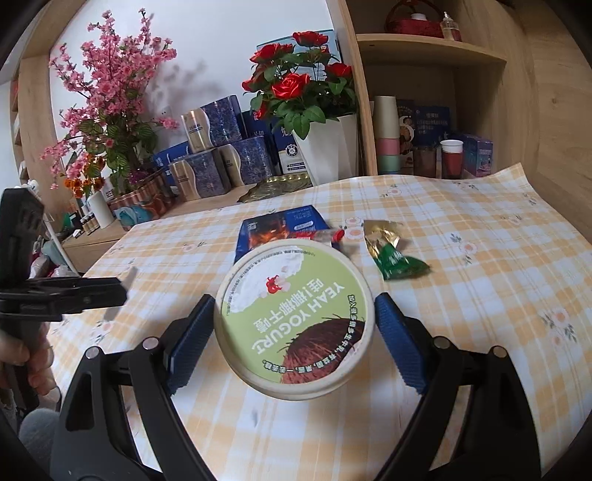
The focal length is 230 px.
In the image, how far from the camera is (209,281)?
1.031 feet

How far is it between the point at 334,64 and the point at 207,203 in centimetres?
58.4

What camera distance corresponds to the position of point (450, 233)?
11.48 inches

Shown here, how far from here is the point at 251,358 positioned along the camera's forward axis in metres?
0.091

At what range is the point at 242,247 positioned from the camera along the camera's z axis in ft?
1.112

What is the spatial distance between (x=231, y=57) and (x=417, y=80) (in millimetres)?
709

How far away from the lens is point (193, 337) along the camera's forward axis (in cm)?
8.3

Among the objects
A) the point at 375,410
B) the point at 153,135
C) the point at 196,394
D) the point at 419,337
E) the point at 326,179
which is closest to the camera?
the point at 419,337

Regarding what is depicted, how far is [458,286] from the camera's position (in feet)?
0.688

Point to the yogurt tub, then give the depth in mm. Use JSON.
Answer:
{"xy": [294, 318], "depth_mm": 102}

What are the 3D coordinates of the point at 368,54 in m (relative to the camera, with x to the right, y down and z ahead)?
(0.188, -0.477, 0.430)

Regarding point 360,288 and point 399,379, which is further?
point 399,379

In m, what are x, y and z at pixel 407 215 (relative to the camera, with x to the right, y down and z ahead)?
(0.192, -0.038, 0.361)

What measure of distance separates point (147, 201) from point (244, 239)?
22.91 inches

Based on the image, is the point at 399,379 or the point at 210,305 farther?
the point at 399,379

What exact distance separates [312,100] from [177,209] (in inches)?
24.43

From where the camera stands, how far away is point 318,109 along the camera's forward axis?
39.6cm

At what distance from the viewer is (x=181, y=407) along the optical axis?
0.493 ft
